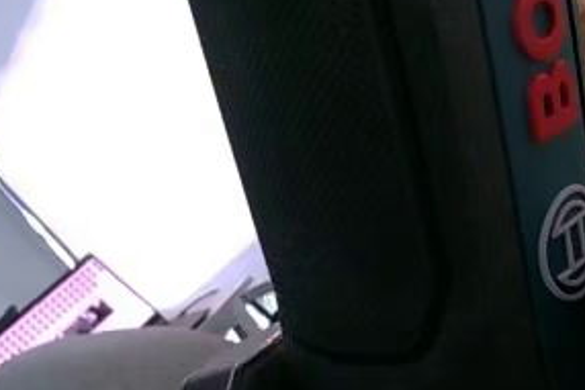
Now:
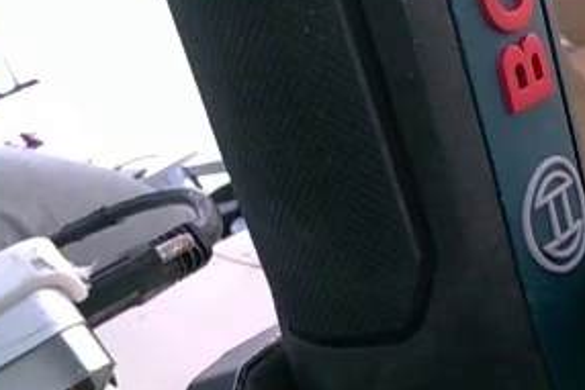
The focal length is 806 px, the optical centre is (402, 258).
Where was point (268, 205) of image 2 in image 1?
on the gripper
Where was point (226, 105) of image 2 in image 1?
on the gripper
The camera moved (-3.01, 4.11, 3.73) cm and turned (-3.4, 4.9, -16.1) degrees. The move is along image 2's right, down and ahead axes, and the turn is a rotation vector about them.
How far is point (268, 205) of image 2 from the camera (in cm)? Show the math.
In image 1: it moves with the camera, so can't triangulate
Depth ≈ 7.1 cm
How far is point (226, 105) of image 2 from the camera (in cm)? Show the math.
In image 1: it moves with the camera, so can't triangulate
Depth ≈ 6.9 cm
